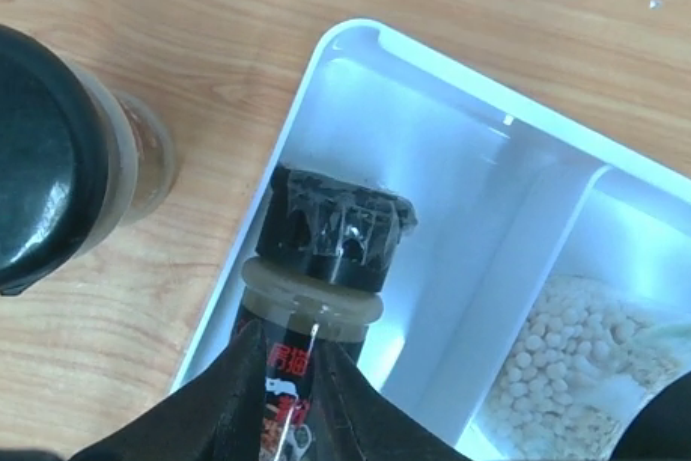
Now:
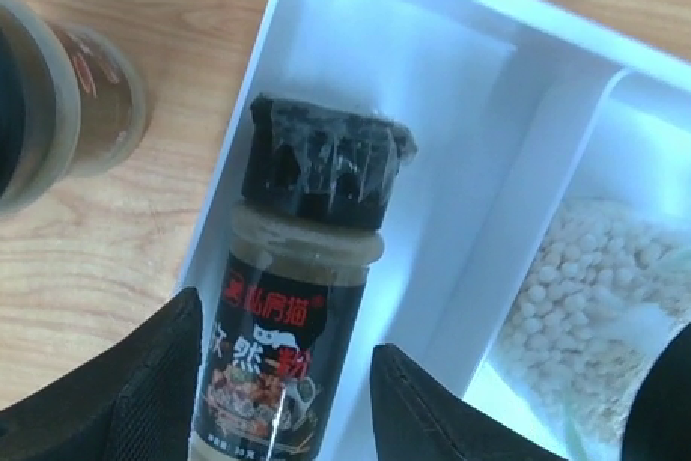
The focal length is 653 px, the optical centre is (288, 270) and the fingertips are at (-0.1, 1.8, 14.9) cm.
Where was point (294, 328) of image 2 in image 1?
[295, 378]
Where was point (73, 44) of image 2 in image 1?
[127, 113]
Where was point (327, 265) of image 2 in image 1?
[330, 322]
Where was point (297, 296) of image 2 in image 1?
[299, 347]
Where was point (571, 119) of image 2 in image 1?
[558, 205]
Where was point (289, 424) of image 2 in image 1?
out of view
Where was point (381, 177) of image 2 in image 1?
[383, 244]
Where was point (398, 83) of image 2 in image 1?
[403, 162]
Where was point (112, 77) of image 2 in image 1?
[152, 142]
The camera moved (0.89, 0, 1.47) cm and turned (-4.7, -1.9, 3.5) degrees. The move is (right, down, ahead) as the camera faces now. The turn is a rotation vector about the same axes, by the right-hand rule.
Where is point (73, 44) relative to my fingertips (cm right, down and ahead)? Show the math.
Match in image 1: (127, 113)
Lens distortion: small
Corrected for the turn = (127, 113) rotated by (4.7, 1.9, -3.5) degrees = (135, 66)
Shift in x = 135 - 73 = 62 px
Pixels from centre = 135 - 288 = -153 px
Depth = (focal length × move right - pixels from centre × move ahead) / shift = (653 × 0.89 - (-153) × 1.47) / 62 = (581.17 - (-224.91)) / 62 = 806.08 / 62 = 13.0 cm
Right of the camera = (x - centre x) × depth / focal length = (73 - 288) × 13.0 / 653 = -4.3 cm
Down from the camera = (y - centre y) × depth / focal length = (44 - 270) × 13.0 / 653 = -4.5 cm
Offset = (right, down, depth) - fingertips = (-4.3, -4.5, 13.0) - (-0.1, 1.8, 14.9) = (-4.2, -6.3, -1.9) cm
Between the fingers? no
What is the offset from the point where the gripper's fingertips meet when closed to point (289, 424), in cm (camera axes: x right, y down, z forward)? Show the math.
Match in image 1: out of view, so can't triangulate
Estimated depth ≈ 15.5 cm
Right of the camera = (x - centre x) × depth / focal length = (289 - 288) × 15.5 / 653 = 0.0 cm
Down from the camera = (y - centre y) × depth / focal length = (424 - 270) × 15.5 / 653 = 3.7 cm
Offset = (right, down, depth) - fingertips = (0.0, 3.7, 15.5) - (-0.1, 1.8, 14.9) = (0.1, 1.9, 0.6) cm
Between the fingers? maybe
